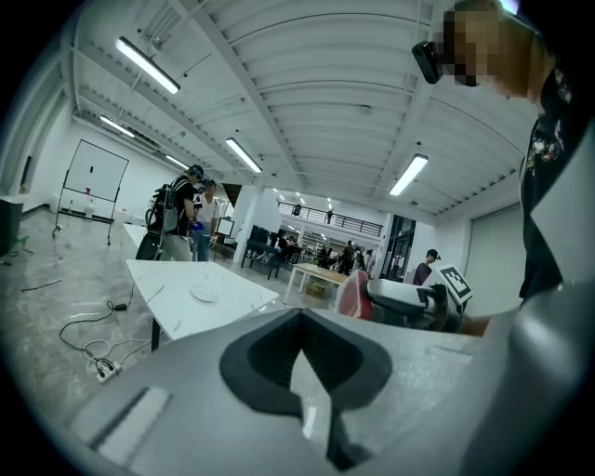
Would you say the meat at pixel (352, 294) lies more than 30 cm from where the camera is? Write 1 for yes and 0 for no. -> 0
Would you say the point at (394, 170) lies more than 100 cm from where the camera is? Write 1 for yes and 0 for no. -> 1
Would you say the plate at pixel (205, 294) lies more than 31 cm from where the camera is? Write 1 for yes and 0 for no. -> 1
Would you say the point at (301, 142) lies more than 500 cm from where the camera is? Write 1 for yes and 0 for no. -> 0
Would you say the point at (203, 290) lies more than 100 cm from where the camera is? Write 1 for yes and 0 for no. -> 0
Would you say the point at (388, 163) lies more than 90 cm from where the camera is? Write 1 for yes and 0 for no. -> 1
